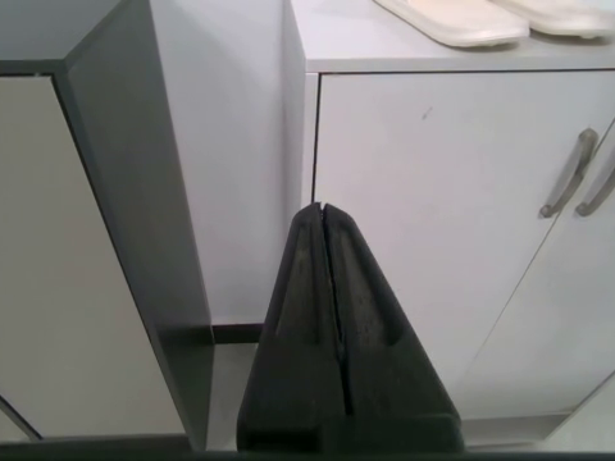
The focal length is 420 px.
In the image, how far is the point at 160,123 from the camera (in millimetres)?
505

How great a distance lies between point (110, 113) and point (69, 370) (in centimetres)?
34.0

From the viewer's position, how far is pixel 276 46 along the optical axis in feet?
1.683

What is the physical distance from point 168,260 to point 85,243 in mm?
166

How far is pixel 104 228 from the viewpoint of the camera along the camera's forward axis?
35.8 centimetres

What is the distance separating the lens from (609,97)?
1.019 feet

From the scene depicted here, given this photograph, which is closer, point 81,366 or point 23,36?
point 23,36

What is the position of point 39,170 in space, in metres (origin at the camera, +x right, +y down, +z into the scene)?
(-0.207, -0.046, 0.314)

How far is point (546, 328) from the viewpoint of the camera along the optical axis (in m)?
0.522

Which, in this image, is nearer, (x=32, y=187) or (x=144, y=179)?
(x=32, y=187)

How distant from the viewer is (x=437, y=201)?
36.5 centimetres

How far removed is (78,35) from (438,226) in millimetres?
328

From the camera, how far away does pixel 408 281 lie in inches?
17.15

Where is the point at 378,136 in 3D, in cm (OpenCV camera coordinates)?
(5.2, -7.0, 31.6)

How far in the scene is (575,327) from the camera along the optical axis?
0.526 meters

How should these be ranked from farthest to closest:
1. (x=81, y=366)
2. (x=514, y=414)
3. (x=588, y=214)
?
1. (x=514, y=414)
2. (x=81, y=366)
3. (x=588, y=214)

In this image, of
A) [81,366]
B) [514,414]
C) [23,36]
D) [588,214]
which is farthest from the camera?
[514,414]

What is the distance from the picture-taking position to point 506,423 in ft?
2.523

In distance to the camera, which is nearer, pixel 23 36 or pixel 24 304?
pixel 23 36

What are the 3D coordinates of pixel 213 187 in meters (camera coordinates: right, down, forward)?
(-0.145, -0.066, 0.640)

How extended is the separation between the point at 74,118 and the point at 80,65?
0.037m

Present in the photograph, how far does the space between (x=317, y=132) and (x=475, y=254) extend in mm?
212

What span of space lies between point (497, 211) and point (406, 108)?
0.143 meters
